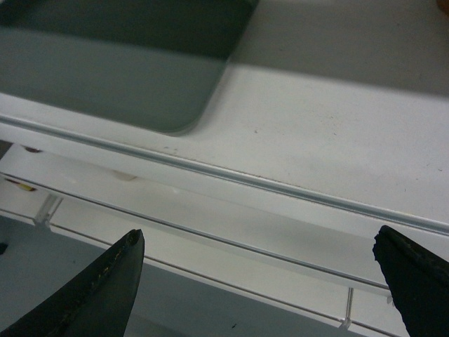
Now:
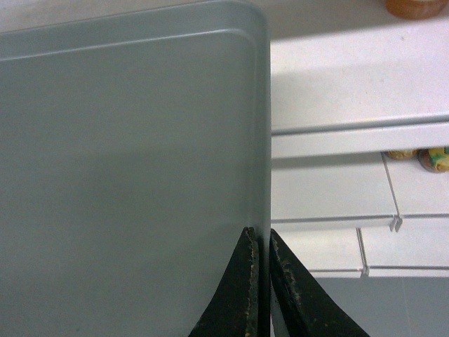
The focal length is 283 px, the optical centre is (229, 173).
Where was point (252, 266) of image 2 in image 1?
on the gripper
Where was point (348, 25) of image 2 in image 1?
[412, 76]
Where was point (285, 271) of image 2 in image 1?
on the gripper
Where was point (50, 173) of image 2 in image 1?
out of view
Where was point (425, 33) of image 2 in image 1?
out of view
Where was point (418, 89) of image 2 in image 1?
out of view
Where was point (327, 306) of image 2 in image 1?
on the gripper
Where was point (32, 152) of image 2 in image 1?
out of view
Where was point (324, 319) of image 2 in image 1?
on the gripper
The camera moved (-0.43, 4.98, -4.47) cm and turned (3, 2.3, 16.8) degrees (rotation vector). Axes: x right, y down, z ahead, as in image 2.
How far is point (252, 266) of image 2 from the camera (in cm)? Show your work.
Same point in image 1: it moves with the camera, so can't triangulate
Depth by eye ≈ 7.8 cm
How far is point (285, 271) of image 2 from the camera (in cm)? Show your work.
Same point in image 1: it moves with the camera, so can't triangulate
Depth by eye ≈ 7.6 cm
